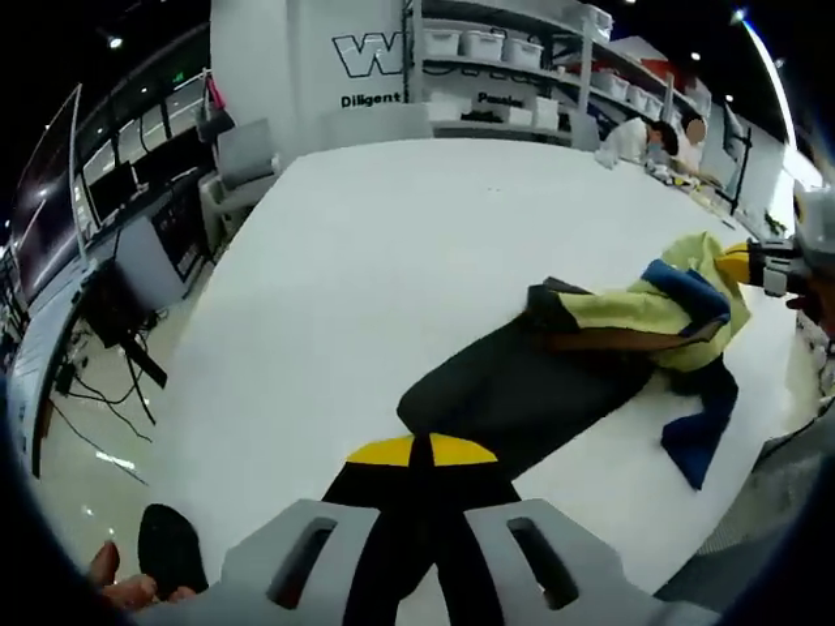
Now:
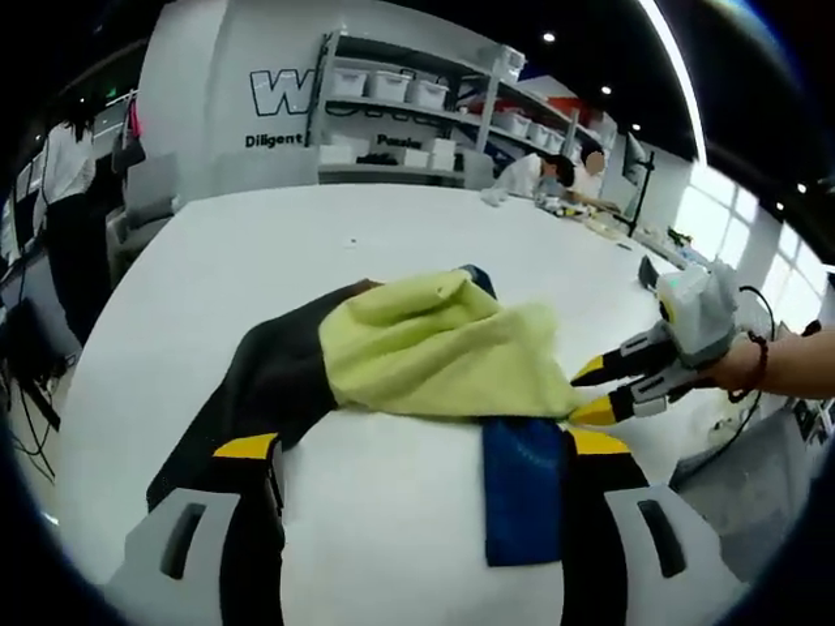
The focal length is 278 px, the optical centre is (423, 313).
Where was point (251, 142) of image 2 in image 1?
[347, 103]
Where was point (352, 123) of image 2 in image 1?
[450, 81]
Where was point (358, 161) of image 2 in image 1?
[462, 117]
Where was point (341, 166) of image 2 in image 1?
[447, 122]
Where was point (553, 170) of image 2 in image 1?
[658, 137]
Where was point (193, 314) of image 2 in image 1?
[339, 252]
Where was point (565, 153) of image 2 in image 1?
[665, 119]
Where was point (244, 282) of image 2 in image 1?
[391, 223]
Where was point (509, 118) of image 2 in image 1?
[607, 79]
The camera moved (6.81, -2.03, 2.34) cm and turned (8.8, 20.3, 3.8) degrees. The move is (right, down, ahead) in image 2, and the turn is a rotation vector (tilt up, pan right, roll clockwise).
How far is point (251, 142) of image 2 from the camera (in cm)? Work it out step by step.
Match in image 1: (347, 103)
Lens distortion: too large to triangulate
Depth: about 170.2 cm
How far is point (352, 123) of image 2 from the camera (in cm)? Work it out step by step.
Match in image 1: (450, 81)
Lens distortion: too large to triangulate
Depth: about 210.0 cm
